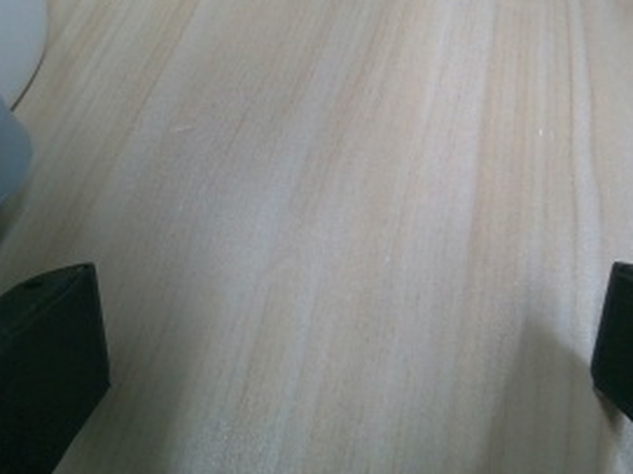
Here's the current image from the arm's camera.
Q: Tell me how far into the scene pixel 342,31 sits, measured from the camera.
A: 14.1 cm.
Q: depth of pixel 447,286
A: 10.6 cm.
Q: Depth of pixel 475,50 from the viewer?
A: 14.0 cm.
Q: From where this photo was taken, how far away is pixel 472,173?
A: 12.0 cm.
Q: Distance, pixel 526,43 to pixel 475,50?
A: 1.5 cm.
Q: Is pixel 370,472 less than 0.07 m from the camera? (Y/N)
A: N.
